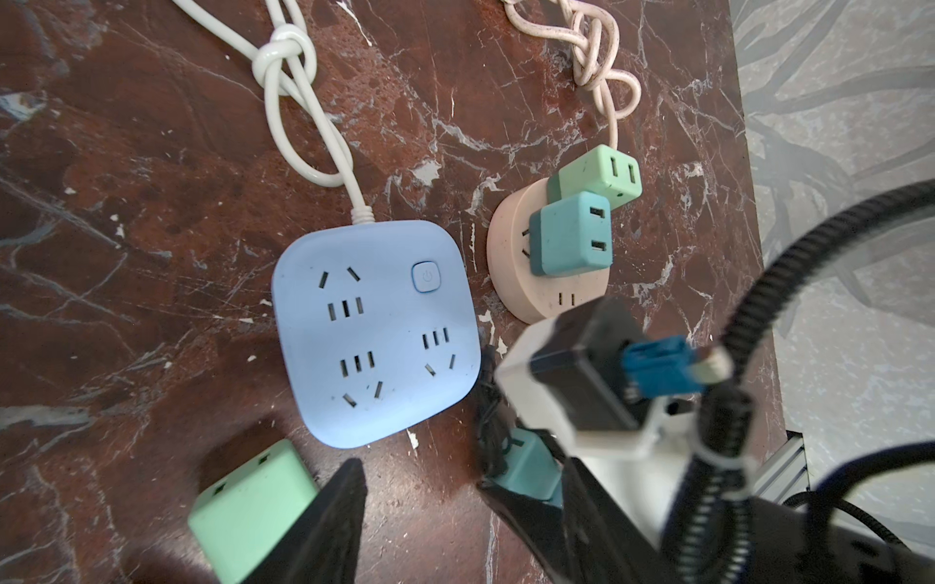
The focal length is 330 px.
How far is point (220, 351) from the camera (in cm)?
15.4
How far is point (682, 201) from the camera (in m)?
0.39
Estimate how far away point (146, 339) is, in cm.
14.1
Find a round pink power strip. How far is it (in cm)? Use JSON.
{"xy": [537, 297], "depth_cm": 22.0}
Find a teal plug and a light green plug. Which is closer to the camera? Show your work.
Teal plug: pixel (570, 228), depth ~ 18.8 cm
Light green plug: pixel (251, 505), depth ~ 13.4 cm
Depths: 13.4 < 18.8
Closer to the camera: light green plug
